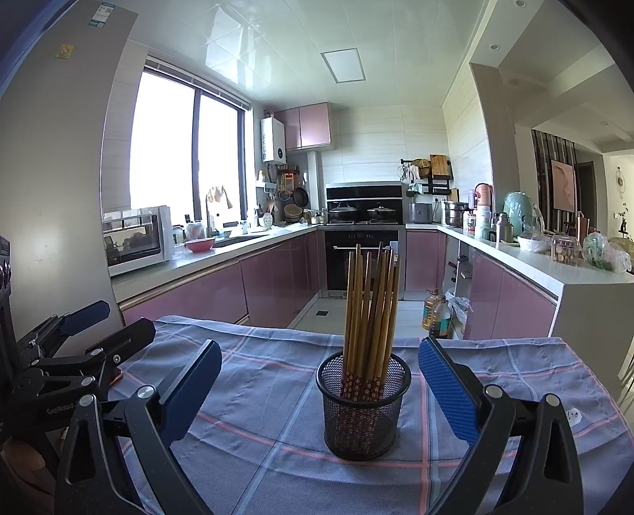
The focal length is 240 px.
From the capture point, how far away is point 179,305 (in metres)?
0.819

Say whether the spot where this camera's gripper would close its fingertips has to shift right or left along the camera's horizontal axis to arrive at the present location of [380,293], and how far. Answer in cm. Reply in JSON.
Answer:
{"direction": "right", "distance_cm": 6.5}

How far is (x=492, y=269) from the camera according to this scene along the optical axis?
2.992ft

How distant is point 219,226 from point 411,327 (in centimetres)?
175.0

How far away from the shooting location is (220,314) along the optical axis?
1075mm

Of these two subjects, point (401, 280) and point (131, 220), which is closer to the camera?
point (131, 220)

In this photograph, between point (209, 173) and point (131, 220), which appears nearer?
point (131, 220)

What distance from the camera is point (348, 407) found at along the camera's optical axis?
0.583ft

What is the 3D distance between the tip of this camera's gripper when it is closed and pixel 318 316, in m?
2.145

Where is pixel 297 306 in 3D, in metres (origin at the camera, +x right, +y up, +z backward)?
(-0.187, -0.283, -2.111)

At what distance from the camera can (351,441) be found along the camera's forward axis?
0.633ft

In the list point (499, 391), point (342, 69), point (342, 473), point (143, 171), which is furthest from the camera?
point (342, 69)

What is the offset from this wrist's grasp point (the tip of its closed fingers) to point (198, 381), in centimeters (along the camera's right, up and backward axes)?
(-5.0, -0.7, 4.6)

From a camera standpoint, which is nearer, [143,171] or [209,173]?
[143,171]

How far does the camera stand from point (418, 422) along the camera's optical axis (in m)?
0.235

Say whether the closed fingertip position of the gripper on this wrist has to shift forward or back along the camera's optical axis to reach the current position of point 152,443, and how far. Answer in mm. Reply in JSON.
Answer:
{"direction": "back", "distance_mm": 87}

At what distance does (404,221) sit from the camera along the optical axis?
252.2 centimetres

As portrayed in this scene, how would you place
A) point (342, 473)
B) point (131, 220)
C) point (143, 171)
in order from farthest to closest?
point (143, 171) → point (131, 220) → point (342, 473)

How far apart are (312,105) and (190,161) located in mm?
1666

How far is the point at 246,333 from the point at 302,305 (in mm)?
1745

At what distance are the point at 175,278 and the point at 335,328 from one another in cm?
144.1

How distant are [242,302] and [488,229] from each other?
1497 millimetres

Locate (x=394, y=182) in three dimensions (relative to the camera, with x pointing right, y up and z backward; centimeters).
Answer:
(88.2, 107.3, -259.9)

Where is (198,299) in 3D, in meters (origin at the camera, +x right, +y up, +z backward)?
(-0.504, -0.108, -0.929)

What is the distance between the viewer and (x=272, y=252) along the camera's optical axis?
5.331ft

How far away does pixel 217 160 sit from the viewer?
1.966 metres

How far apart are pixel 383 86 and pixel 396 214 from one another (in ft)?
4.748
